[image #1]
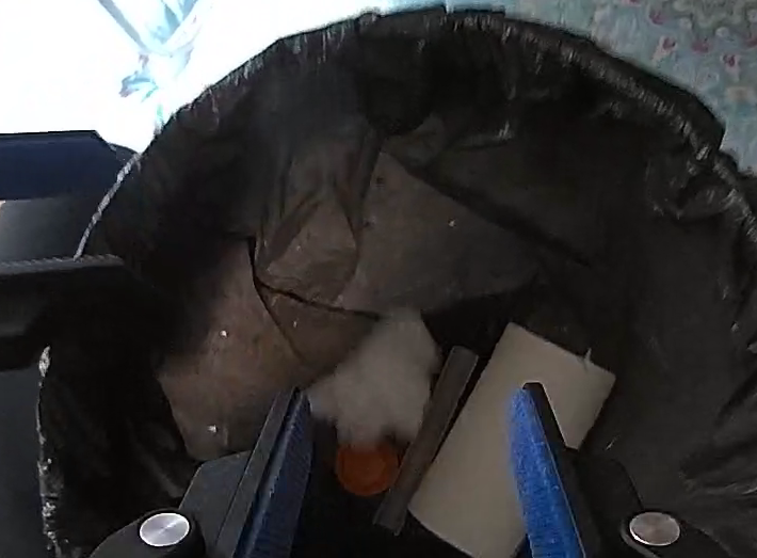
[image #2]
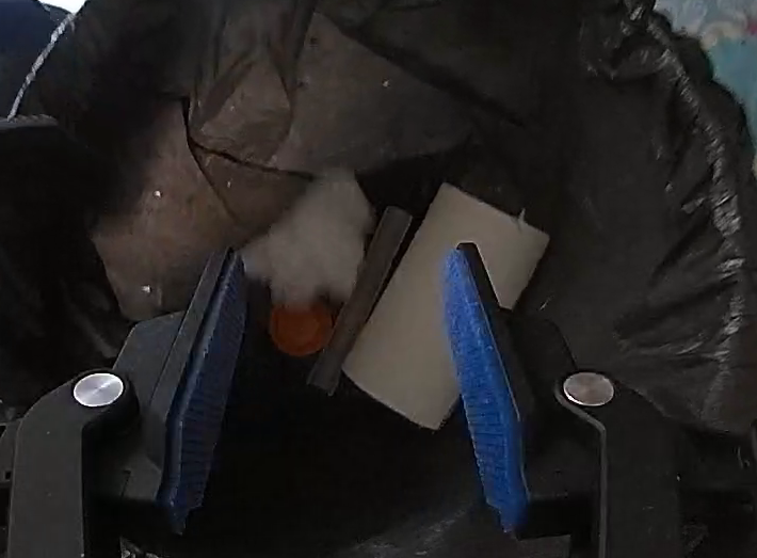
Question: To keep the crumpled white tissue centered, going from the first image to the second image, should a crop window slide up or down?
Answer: up

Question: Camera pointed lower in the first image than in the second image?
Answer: no

